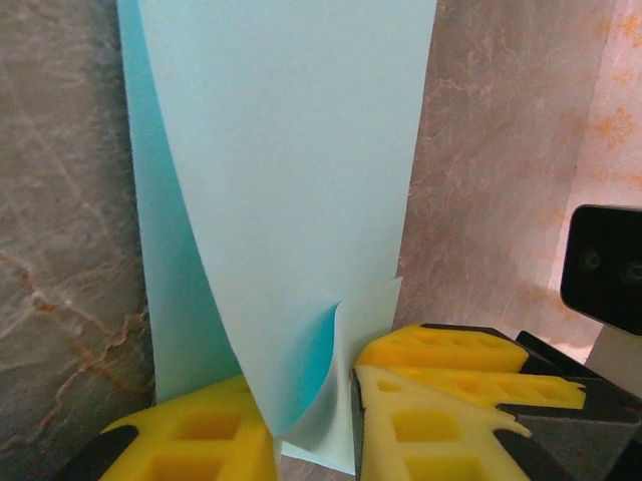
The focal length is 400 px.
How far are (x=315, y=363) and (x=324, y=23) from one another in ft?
0.29

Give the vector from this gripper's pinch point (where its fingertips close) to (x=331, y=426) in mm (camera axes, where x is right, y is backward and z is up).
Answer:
(3, -21, -19)

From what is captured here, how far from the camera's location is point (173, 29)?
62 mm

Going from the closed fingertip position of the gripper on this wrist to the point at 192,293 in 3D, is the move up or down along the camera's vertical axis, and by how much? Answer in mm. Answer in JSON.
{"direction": "up", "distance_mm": 25}

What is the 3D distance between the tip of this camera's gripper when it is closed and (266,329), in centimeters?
1.9

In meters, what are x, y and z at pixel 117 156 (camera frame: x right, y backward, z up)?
(-0.031, -0.061, 0.013)

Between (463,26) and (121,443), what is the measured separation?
0.562 ft

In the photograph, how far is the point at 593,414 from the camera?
104 millimetres

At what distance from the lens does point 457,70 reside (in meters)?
0.16

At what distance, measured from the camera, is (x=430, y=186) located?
160mm

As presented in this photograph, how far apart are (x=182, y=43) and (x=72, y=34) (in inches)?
0.64

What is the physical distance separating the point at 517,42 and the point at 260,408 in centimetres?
23.0

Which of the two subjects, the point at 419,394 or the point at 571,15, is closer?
the point at 419,394

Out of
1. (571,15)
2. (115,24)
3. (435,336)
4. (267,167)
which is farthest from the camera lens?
(571,15)

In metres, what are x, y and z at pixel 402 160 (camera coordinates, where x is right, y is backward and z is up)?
(0.029, -0.132, 0.027)

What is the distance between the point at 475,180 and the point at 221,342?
0.17 m

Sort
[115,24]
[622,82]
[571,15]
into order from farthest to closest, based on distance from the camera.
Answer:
1. [622,82]
2. [571,15]
3. [115,24]

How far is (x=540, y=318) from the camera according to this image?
0.64 meters

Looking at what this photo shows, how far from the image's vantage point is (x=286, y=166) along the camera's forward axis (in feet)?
0.29

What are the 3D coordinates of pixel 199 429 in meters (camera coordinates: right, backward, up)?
(-0.021, -0.071, -0.034)

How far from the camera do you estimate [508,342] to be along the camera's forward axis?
0.15 metres

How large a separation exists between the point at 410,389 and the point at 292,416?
1.56 inches

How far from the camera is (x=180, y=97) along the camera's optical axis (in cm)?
6.6

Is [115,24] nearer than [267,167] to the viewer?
Yes

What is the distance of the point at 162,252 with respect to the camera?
0.07 meters

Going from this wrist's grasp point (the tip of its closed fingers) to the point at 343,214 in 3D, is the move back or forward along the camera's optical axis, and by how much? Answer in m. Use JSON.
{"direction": "forward", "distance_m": 0.018}

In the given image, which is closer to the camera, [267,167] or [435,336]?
[267,167]
